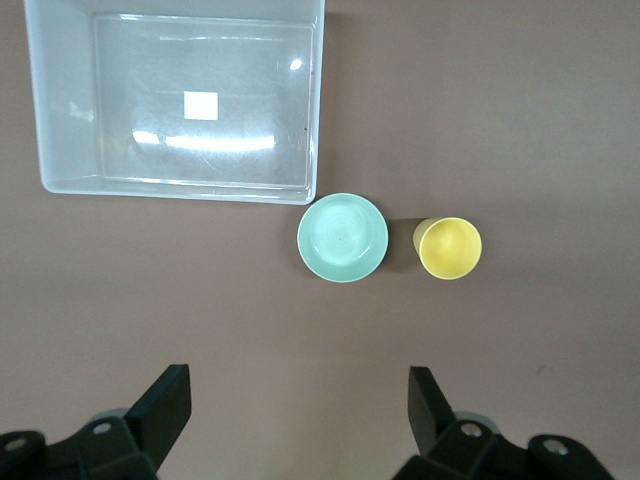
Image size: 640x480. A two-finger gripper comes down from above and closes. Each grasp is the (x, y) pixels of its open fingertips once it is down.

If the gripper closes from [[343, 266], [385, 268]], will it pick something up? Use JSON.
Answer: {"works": false, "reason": "slips"}

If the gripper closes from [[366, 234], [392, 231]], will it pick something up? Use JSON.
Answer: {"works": true}

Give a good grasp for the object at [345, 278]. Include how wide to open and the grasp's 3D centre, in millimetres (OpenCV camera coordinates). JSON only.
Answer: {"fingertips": [[366, 230], [391, 225]], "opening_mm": 35, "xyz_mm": [77, -23, 538]}

